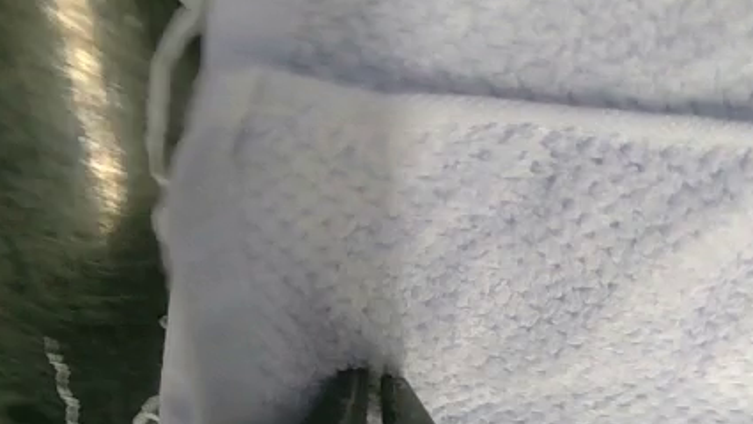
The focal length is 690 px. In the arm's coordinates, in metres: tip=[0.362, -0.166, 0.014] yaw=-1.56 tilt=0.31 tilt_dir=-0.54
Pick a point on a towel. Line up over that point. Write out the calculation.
Towel: pixel (566, 155)
Going straight down, the gripper lands at: (369, 388)
Error right in the image ≈ 0.034 m
Error up in the image ≈ 0.054 m
Image right, in the arm's axes = (cos(yaw), sin(yaw)) = (cos(-1.56), sin(-1.56)) = (0.011, -1.000)
Image up, in the arm's axes = (-sin(yaw), cos(yaw)) = (1.000, 0.011)
Move = error right · image right + error up · image up = 0.034 · (0.011, -1.000) + 0.054 · (1.000, 0.011) = (0.054, -0.033) m
Goal = tip + move = (0.362, -0.166) + (0.054, -0.033) = (0.416, -0.199) m
Distance to move = √(0.054² + (-0.033)²) = 0.063 m
Lined up before the move (within 0.02 m)? 0.063 ≥ 0.02, so no
